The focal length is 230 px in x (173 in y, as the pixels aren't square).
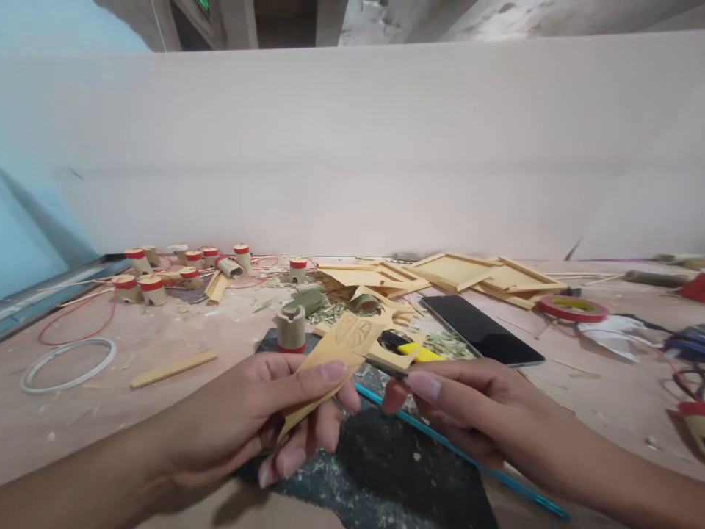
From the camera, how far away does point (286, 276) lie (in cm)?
47.2

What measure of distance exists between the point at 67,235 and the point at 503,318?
3.643 feet

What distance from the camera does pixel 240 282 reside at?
1.444ft

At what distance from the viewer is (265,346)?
0.29 metres

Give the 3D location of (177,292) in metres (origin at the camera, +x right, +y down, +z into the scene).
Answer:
(-0.340, 0.072, 0.384)

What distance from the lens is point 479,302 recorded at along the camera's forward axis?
1.514 ft

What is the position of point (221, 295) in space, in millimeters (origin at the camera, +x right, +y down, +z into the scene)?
(-244, 78, 382)

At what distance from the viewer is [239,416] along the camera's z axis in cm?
12.0

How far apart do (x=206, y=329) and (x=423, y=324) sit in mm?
332

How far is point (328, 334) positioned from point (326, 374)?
0.119ft

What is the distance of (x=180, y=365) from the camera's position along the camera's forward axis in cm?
24.3

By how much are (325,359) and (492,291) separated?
1.365 ft

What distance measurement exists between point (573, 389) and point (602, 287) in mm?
397

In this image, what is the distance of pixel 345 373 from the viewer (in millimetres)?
155

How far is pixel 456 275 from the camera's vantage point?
0.49 metres

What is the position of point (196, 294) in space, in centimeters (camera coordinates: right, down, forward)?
(-29.7, 7.7, 38.3)

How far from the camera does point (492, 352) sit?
934 millimetres

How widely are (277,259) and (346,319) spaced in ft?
1.40

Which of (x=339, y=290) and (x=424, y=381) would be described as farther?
(x=339, y=290)
